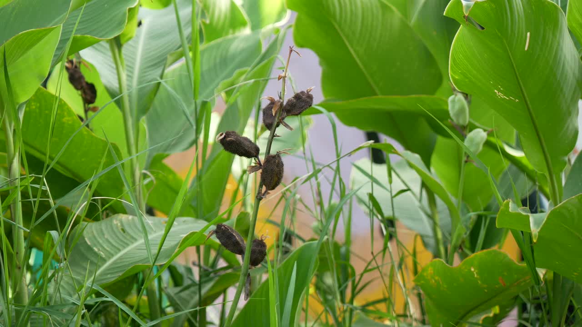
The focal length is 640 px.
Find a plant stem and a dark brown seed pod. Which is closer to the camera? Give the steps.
Plant stem: at (132, 153), depth ≈ 61.8 cm
Dark brown seed pod: at (272, 171), depth ≈ 40.4 cm
Depths: 40.4 < 61.8
Closer: dark brown seed pod
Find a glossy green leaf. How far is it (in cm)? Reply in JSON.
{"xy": [121, 248], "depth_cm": 56.0}
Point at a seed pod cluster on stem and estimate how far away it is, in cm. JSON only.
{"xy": [240, 247], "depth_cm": 42.6}
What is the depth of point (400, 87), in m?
0.735
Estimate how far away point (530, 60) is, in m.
0.507
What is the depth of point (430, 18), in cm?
70.3
